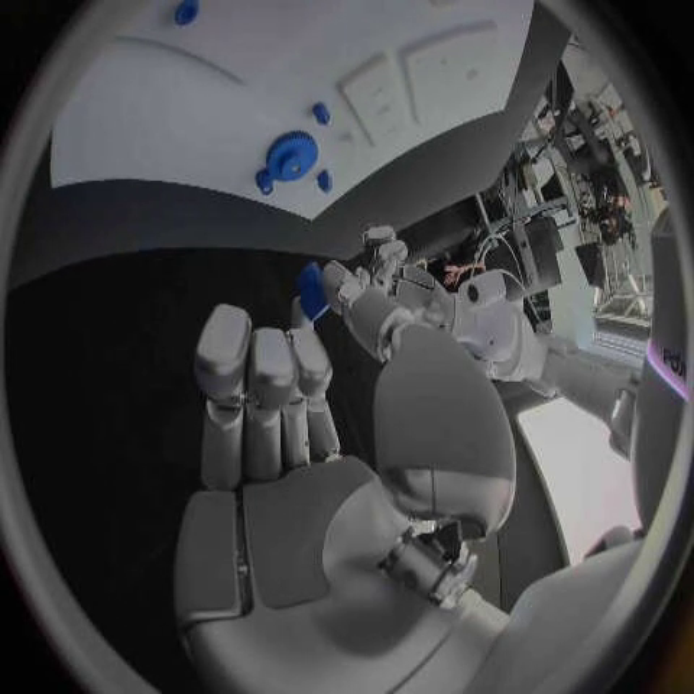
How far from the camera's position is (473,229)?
1171mm

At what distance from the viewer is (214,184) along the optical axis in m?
0.166

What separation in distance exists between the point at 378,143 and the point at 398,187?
18.0 cm

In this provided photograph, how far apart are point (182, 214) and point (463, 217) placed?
1.602 metres

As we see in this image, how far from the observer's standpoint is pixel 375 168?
10.69 inches

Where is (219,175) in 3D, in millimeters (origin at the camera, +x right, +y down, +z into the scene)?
(-134, -150, 159)

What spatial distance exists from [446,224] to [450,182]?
1053 mm

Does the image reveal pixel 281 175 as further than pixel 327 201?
No

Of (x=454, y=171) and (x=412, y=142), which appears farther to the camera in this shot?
(x=454, y=171)

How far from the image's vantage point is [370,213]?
452 mm

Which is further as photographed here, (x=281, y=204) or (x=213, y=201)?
(x=281, y=204)

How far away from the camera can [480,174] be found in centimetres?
37.2

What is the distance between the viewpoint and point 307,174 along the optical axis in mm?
230

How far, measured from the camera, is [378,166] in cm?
26.9

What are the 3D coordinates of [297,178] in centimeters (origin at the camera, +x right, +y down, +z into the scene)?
(-5.3, -16.3, 20.2)

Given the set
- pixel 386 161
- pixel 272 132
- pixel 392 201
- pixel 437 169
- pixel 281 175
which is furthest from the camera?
pixel 392 201

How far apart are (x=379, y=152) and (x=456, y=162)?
0.223 m

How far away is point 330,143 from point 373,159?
9.2 centimetres

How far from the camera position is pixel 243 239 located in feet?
1.034

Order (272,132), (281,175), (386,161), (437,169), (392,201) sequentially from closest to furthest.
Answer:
(272,132) < (281,175) < (386,161) < (437,169) < (392,201)

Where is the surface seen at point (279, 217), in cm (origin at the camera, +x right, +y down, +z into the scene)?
(-11.0, -18.3, 31.2)

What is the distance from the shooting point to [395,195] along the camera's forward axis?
1.310 ft

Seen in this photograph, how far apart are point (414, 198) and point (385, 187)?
0.150 m
